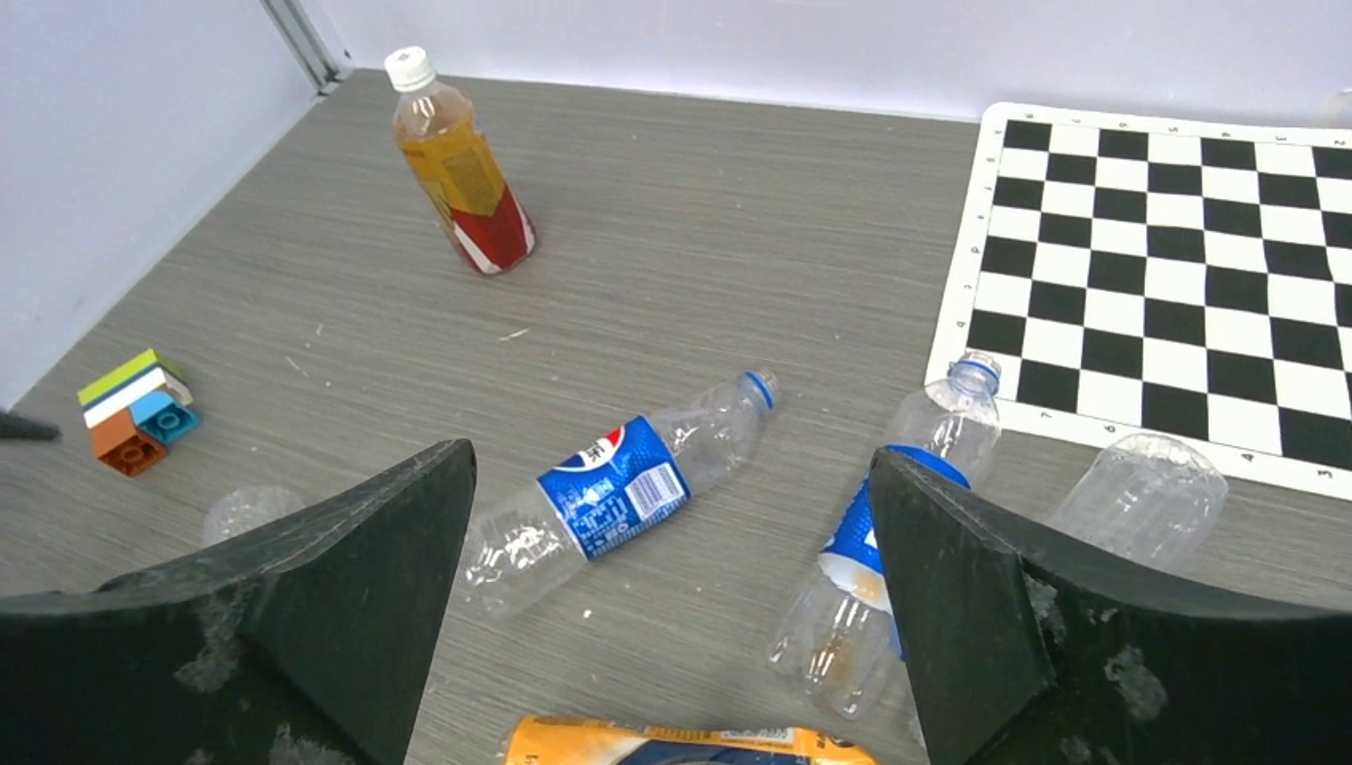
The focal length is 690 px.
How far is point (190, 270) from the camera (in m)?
0.682
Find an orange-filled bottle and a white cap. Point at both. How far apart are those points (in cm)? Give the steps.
Orange-filled bottle: at (485, 223), depth ≈ 55.8 cm
White cap: at (410, 70), depth ≈ 47.2 cm
Gap across the image ≈ 9.1 cm
Depth gap = 55.8 - 47.2 = 8.6 cm
Straight-line distance = √(gap across the image² + depth gap²) = √(9.1² + 8.6²) = 12.5 cm
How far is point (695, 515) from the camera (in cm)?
44.8
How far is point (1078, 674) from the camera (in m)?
0.072
